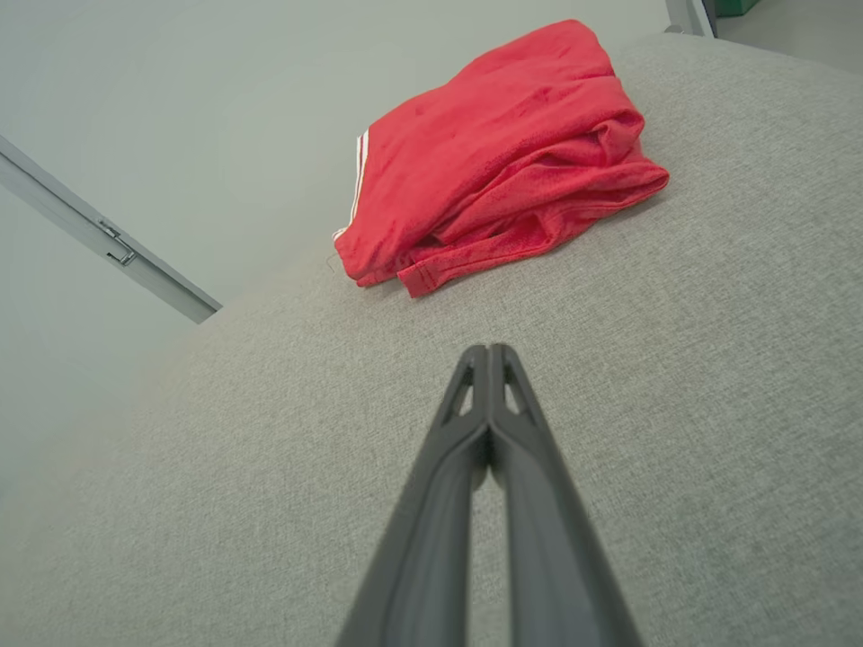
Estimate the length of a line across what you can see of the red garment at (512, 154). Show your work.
Physical size ≈ 18.5 cm
Endpoints: (337, 250), (624, 94)
Apparent size = √((624 − 337)² + (250 − 94)²) = 327 px
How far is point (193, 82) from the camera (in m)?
0.618
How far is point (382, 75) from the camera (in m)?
0.638
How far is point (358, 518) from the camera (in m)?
0.205
